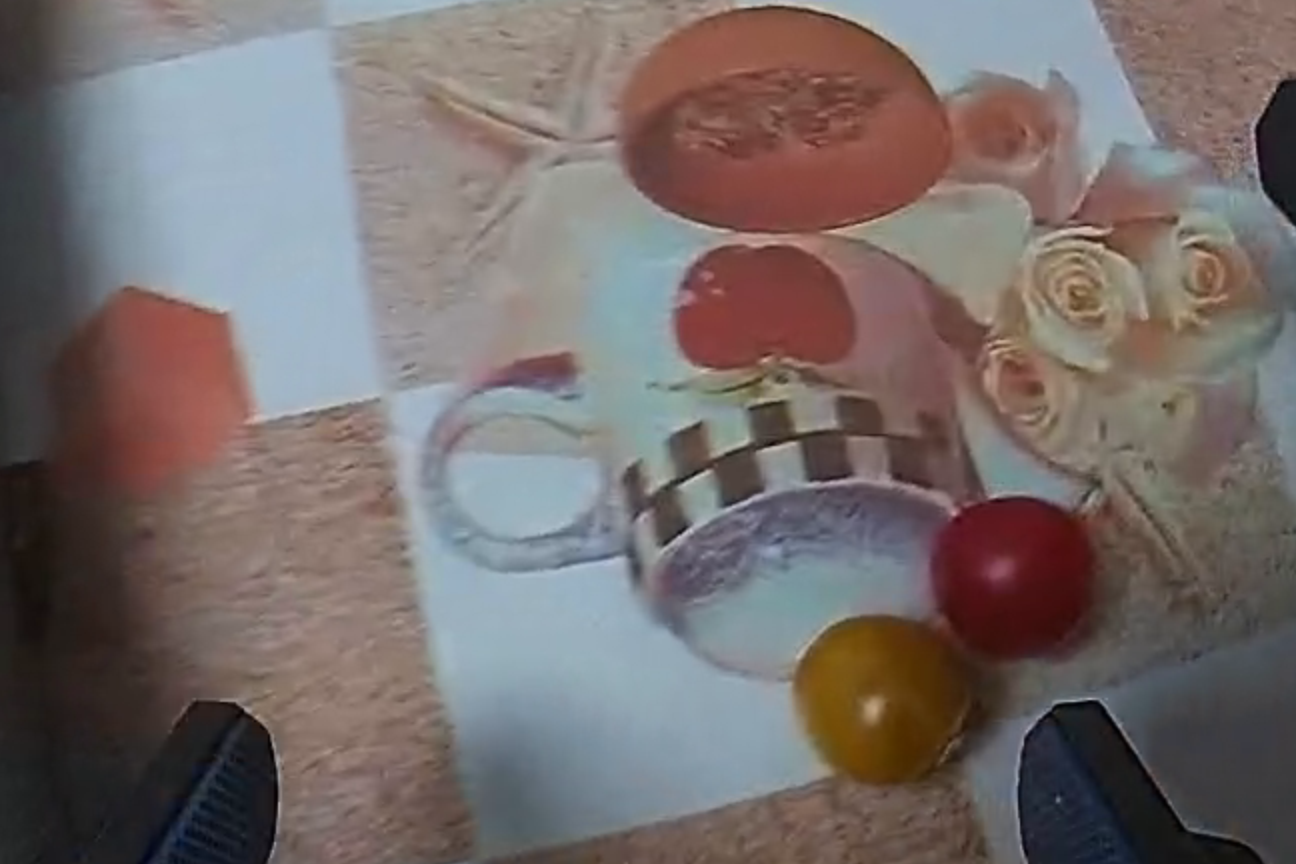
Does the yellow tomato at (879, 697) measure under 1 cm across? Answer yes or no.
No
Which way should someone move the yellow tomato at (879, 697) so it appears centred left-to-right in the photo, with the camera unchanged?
Left
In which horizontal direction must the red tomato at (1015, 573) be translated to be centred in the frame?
Left
